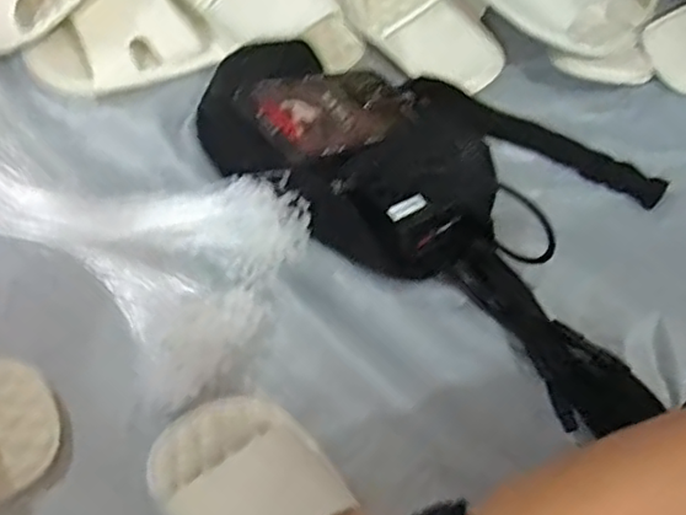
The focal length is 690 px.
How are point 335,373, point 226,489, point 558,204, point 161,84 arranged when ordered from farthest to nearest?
point 161,84, point 558,204, point 335,373, point 226,489

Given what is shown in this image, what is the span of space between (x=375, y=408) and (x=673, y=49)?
1.397 ft

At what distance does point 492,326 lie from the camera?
0.476m

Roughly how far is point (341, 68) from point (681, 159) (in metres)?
0.310

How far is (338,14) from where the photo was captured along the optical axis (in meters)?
0.642

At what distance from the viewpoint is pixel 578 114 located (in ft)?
1.942

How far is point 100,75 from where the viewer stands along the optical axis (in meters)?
0.624

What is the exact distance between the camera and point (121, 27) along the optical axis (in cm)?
62.9

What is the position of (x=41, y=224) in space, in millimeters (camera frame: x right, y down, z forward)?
(-231, -25, 539)

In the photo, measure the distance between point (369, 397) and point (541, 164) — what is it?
24.9 centimetres

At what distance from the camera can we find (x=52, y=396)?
45.5cm

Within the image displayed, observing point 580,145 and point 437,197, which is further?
point 580,145

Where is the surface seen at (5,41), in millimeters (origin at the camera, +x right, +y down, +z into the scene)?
(-304, -194, 648)

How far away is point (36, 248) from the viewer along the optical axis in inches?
20.94

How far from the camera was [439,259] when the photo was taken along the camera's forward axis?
488mm

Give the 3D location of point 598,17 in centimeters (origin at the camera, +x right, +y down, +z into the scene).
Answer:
(23.2, -21.6, 63.1)

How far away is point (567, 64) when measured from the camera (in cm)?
57.9

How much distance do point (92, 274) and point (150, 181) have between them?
9.0 cm

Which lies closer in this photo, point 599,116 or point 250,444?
point 250,444

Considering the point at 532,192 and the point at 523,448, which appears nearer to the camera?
the point at 523,448

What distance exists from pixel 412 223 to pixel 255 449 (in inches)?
7.41

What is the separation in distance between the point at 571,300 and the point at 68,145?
1.403 feet

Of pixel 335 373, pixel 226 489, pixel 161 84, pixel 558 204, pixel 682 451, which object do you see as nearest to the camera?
pixel 682 451
